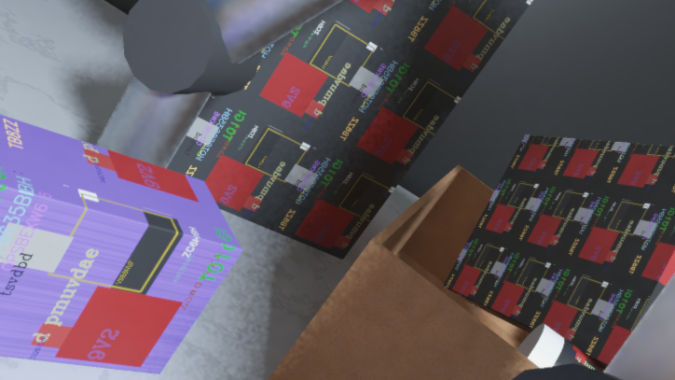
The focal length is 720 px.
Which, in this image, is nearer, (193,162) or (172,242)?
(172,242)

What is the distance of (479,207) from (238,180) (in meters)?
0.29

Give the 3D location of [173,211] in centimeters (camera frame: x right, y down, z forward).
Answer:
(-8.3, 1.1, 36.7)

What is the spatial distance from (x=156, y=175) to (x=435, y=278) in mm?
484

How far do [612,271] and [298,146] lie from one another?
10.87 inches

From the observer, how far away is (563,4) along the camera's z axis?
99.4cm

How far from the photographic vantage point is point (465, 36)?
2.035 ft

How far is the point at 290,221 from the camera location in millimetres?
664

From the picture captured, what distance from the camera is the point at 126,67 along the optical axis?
80.3cm

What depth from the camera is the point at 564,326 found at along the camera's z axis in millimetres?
492

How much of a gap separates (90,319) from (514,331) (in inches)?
21.81

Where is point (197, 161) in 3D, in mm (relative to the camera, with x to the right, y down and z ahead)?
(-118, -23, 606)

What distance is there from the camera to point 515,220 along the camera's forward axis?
59.7 cm

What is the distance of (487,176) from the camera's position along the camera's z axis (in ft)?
3.54

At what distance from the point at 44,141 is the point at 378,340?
0.21 m

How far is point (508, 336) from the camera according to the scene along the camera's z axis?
79.4 cm

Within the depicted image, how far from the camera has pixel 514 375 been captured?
40.6 centimetres

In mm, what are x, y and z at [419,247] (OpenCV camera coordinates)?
(92, 66, 818)

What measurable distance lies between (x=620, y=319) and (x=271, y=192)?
312 millimetres
